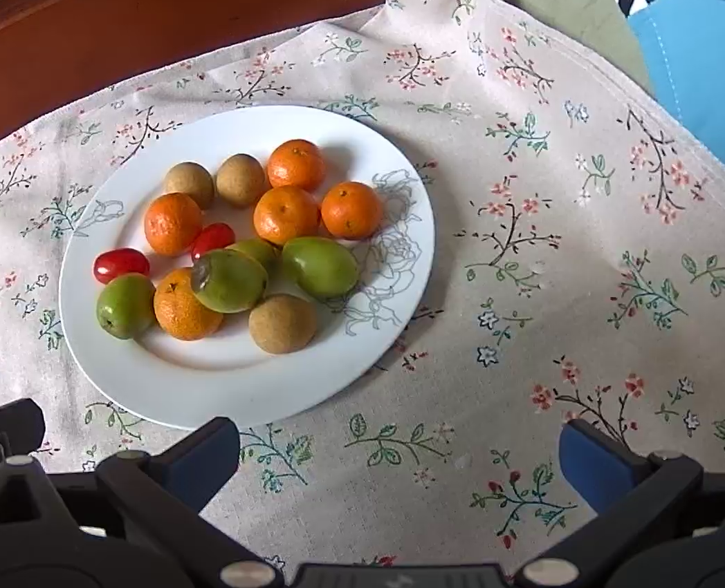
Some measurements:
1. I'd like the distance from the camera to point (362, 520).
Maybe 193 mm.
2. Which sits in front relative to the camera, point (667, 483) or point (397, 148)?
Point (667, 483) is nearer.
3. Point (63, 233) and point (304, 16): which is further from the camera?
That would be point (304, 16).
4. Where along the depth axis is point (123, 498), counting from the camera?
Approximately 72 mm.
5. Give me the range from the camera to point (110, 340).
Approximately 231 mm.
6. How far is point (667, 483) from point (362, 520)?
Close to 145 mm.
